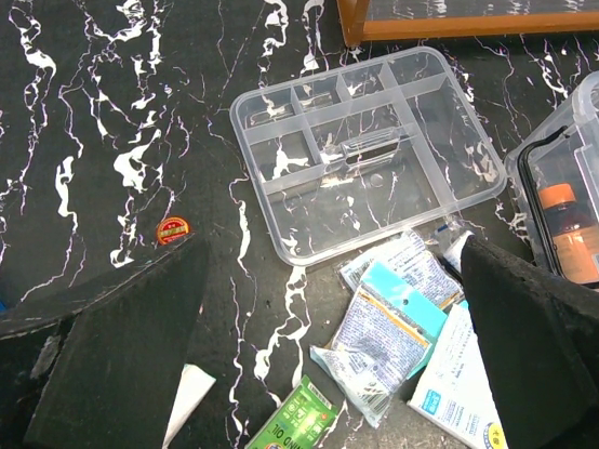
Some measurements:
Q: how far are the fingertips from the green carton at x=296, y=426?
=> about 19.3 centimeters
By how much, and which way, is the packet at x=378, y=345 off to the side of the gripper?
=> right by 3.1 centimeters
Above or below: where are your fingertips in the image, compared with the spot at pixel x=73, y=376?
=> above
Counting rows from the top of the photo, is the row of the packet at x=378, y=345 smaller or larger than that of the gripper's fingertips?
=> larger
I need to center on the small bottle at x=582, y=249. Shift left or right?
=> right
